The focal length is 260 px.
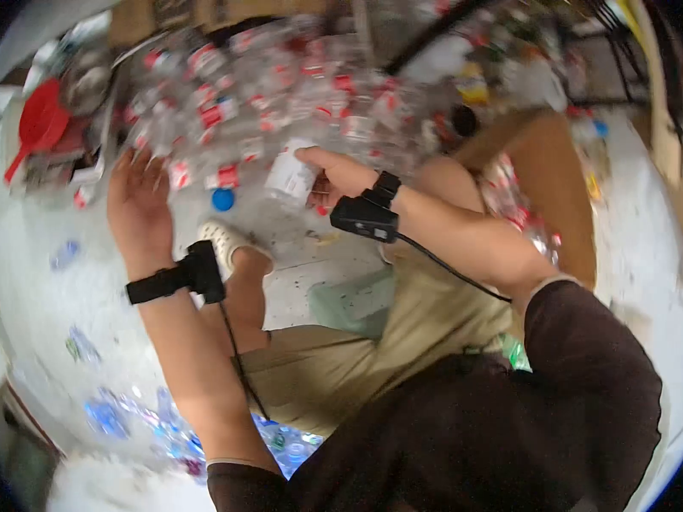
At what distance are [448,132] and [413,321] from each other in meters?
0.553

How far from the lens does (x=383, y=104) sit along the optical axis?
1.812 ft

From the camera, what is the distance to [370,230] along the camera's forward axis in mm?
265

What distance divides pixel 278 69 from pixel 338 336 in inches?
25.41

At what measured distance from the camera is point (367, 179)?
28.8 cm

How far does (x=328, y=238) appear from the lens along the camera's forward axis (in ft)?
2.460

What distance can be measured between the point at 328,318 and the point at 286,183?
1.927 ft

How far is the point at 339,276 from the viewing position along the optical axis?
2.617ft

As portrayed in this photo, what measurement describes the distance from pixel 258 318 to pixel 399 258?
0.281 m

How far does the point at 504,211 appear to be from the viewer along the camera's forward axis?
66.6 centimetres

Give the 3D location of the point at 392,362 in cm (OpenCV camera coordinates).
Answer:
(7.9, 16.3, 37.4)

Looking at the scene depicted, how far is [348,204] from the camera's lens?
27.2 centimetres

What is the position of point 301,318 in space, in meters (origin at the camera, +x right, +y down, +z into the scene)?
(-0.123, 0.196, 0.798)

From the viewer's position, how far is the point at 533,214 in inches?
26.74

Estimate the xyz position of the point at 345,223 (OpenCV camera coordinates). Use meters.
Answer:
(0.005, -0.034, 0.273)

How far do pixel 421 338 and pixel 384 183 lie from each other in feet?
0.766

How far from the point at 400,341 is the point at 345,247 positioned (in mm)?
437

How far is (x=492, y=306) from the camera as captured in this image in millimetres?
369
